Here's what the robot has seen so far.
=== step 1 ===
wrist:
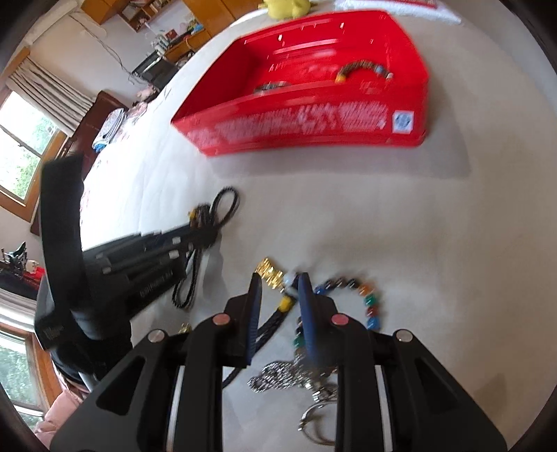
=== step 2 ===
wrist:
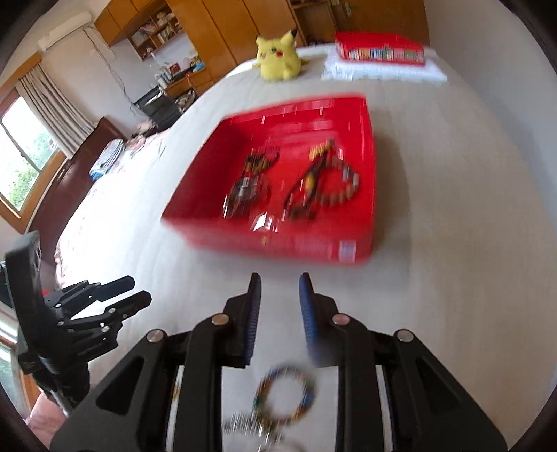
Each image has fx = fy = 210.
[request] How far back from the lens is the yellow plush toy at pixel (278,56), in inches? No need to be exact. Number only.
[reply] 17
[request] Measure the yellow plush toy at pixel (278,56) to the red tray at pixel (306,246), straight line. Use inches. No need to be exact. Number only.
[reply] 22
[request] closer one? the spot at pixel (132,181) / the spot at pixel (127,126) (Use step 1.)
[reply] spot at pixel (132,181)
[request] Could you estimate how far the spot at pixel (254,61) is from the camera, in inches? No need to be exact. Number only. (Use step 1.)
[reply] 11
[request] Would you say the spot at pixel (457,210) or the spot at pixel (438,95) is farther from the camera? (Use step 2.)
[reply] spot at pixel (438,95)
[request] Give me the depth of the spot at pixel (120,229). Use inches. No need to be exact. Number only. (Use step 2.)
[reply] 16
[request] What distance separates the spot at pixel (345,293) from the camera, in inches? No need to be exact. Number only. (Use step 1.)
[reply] 5
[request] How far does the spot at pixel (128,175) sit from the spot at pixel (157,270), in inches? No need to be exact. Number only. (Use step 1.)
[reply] 14
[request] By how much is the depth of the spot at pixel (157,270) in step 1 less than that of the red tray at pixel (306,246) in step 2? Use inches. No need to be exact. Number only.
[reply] 3
